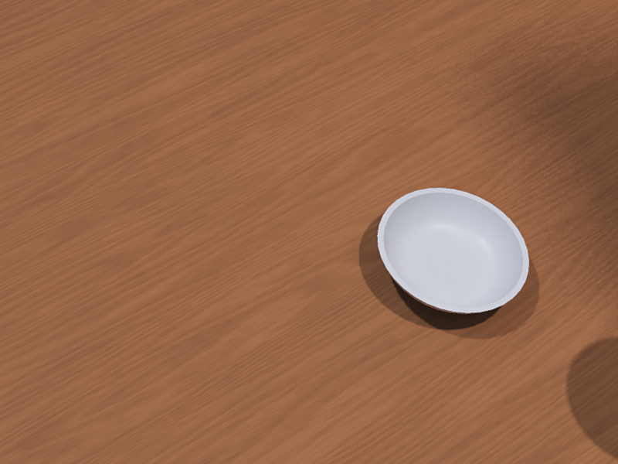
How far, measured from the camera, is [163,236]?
725 millimetres

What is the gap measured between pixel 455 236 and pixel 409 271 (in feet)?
0.121

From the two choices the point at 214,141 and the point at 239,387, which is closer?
the point at 239,387

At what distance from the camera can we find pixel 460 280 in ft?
2.418

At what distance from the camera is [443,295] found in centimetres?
72.9

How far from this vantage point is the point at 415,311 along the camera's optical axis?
72.5 centimetres

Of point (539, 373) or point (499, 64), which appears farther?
point (499, 64)

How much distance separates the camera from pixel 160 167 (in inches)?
29.58

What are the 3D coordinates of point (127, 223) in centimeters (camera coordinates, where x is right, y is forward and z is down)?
(-9.0, 72.5, -0.4)

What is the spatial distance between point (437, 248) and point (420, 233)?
12mm

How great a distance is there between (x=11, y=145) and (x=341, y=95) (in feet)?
0.601

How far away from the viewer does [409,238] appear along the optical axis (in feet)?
2.451

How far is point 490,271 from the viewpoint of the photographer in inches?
29.28

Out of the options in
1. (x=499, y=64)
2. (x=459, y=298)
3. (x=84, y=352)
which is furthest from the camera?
(x=499, y=64)

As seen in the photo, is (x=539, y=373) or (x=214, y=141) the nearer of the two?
(x=539, y=373)

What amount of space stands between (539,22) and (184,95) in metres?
0.229

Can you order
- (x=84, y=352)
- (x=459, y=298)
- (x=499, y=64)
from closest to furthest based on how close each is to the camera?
(x=84, y=352) → (x=459, y=298) → (x=499, y=64)

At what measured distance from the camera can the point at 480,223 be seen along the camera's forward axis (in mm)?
754

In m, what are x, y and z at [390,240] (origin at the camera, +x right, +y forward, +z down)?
(0.041, 0.736, 0.004)

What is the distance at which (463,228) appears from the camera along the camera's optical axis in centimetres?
75.6

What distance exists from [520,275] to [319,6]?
0.713 ft

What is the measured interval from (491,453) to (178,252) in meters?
0.180

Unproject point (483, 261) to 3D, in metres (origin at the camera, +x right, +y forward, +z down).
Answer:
(0.089, 0.747, 0.015)
